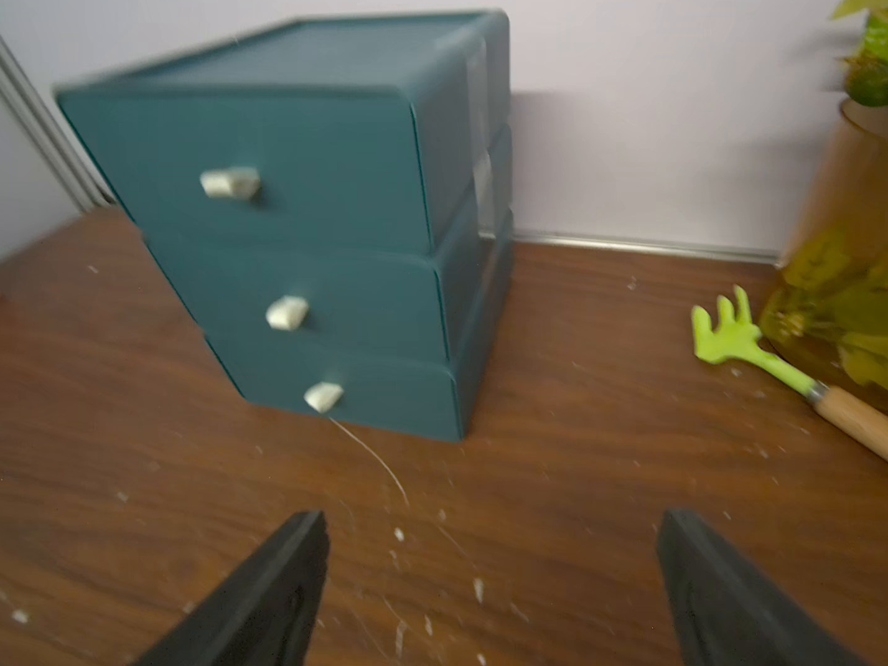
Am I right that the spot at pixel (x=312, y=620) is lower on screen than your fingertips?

yes

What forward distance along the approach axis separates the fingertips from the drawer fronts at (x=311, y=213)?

14.6 centimeters

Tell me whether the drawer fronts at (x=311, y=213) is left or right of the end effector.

left

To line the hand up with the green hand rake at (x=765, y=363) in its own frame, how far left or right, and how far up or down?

right: 23.2 centimeters, down: 10.7 centimeters

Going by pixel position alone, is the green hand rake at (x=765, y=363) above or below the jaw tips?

above

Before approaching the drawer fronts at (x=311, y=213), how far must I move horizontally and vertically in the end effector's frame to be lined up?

left: 8.6 centimeters, up: 2.9 centimeters

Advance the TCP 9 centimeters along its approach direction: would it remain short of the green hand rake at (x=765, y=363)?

yes

